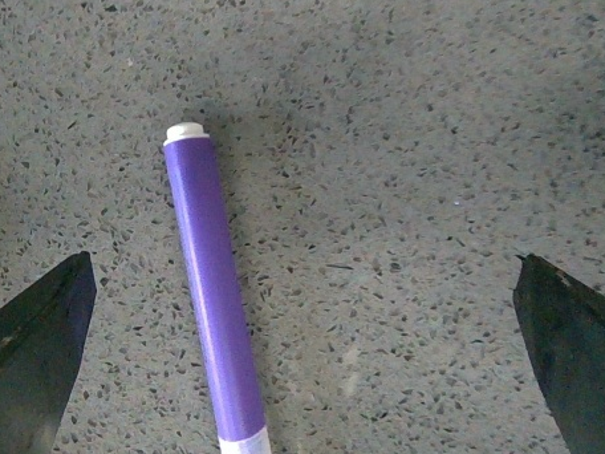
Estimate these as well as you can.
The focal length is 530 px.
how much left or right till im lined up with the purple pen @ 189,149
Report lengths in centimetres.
It's 2.8 cm left.
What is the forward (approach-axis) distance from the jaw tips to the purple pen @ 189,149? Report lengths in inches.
Around 2.7 in to go.
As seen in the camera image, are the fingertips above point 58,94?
No.
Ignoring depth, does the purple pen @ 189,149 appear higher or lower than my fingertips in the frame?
The purple pen @ 189,149 is higher in the frame.
